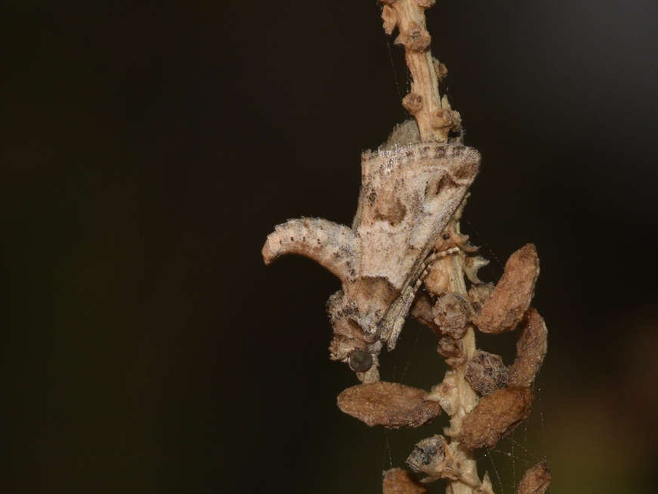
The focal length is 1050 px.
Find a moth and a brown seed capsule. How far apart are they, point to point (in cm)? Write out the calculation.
Moth: pixel (383, 241), depth ≈ 5.5 cm
Brown seed capsule: pixel (387, 404), depth ≈ 5.4 cm
Difference across the image ≈ 0.8 cm
Depth difference = 5.5 - 5.4 = 0.1 cm
Total distance = √(difference across the image² + depth difference²) = √(0.8² + 0.1²) = 0.8 cm
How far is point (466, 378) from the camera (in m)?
0.054
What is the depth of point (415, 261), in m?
0.055
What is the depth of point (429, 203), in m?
0.055
